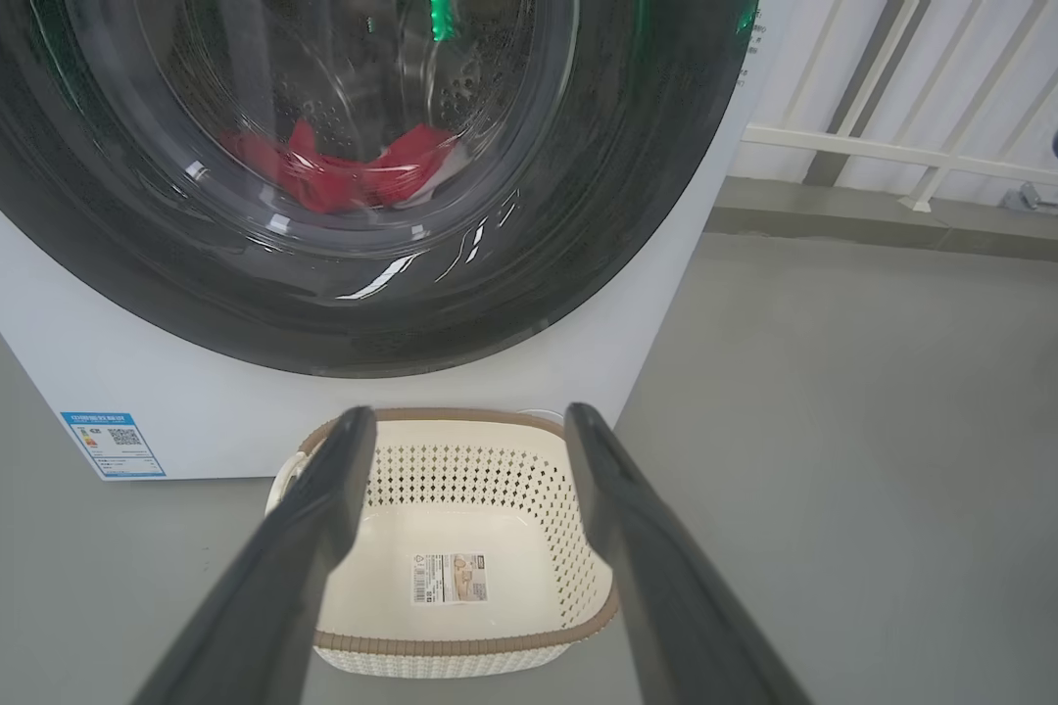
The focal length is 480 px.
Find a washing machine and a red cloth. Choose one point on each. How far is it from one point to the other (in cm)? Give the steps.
Washing machine: pixel (297, 209), depth ≈ 40.6 cm
Red cloth: pixel (336, 184), depth ≈ 40.7 cm
Difference across the image ≈ 4.0 cm
Depth difference = 40.7 - 40.6 = 0.1 cm
Straight-line distance = √(difference across the image² + depth difference²) = √(4.0² + 0.1²) = 4.0 cm
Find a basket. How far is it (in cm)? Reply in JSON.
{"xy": [471, 520], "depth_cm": 54.0}
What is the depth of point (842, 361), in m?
0.828
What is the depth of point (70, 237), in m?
0.304
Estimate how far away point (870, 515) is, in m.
0.594
